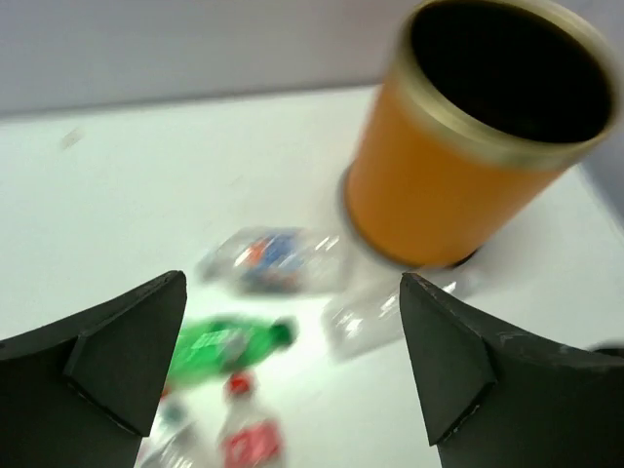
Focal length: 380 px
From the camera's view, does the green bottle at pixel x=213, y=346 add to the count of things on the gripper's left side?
yes
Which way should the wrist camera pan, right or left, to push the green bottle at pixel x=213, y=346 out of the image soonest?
right
